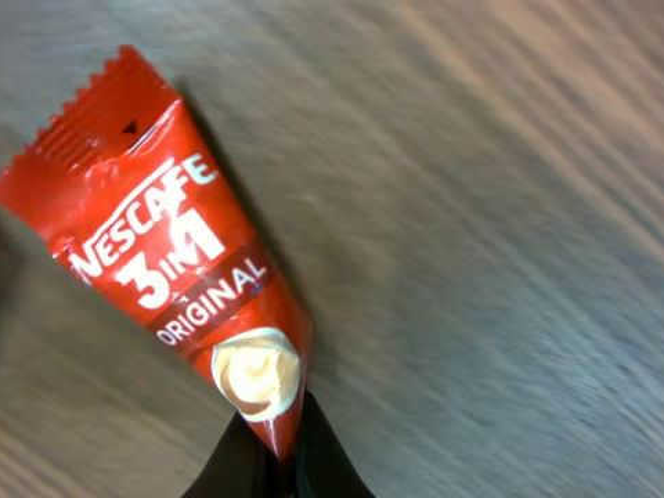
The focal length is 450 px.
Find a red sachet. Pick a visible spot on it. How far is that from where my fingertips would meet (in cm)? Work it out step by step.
Where the fingertips would meet: at (279, 412), depth ≈ 9.5 cm
Red sachet: at (114, 186), depth ≈ 7.3 cm
Forward = object depth − fingertip depth = 7.3 − 9.5 = -2.2 cm
Right of the fingertips ≈ -2.7 cm
Down from the fingertips ≈ -4.5 cm
Total distance = √(forward² + right² + down²) = √((-2.2)² + (-2.7)² + (-4.5)²) = 5.7 cm
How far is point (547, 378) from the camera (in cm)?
9.3
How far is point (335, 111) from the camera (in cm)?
8.1
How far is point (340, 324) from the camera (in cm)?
9.3
